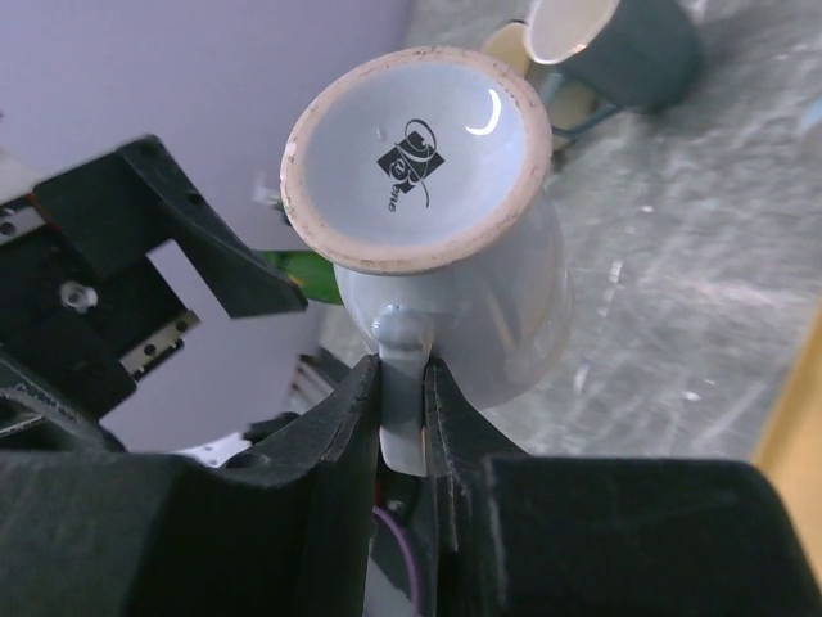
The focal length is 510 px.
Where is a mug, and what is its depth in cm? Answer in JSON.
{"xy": [415, 167], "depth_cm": 11.9}
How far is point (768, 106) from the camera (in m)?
0.323
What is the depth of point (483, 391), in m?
0.156
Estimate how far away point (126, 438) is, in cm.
73.3
